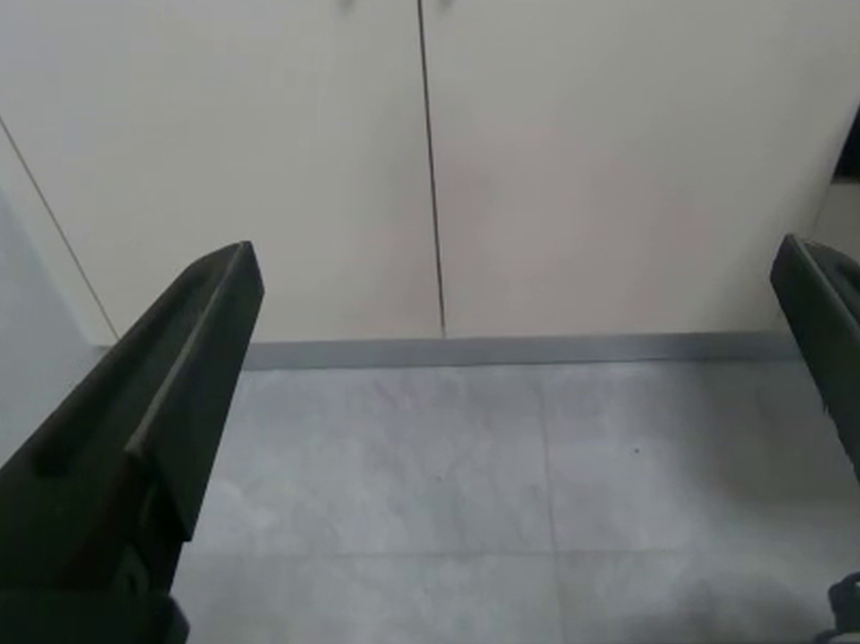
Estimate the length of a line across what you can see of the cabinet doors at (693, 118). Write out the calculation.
Real size ~ 41.7 cm
Opposite edges: (430, 118), (852, 118)
Size in pixels = 852 - 430 = 422 px
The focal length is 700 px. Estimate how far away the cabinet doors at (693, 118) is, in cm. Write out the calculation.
Distance from the camera = focal length * real size / size in pixels = 700 * 41.7 / 422 = 69.2 cm
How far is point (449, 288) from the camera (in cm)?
84.3
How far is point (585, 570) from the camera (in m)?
0.793
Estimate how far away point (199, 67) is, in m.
0.635
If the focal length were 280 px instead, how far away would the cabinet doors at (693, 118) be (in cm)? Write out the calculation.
Distance from the camera = focal length * real size / size in pixels = 280 * 41.7 / 422 = 27.7 cm
